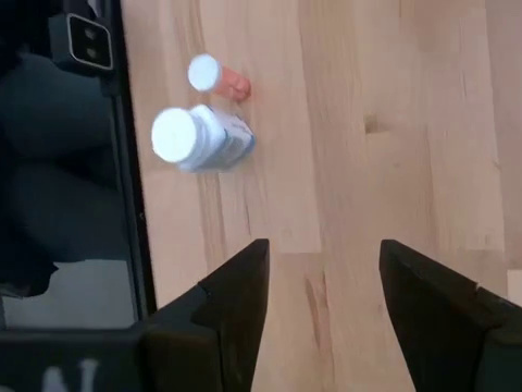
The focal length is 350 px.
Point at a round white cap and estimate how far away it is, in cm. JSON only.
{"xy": [174, 130], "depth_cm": 25.0}
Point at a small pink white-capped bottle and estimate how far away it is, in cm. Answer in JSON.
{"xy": [212, 77], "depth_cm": 26.3}
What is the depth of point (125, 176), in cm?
36.8
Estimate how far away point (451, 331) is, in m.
0.066
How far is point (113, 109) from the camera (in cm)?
36.8
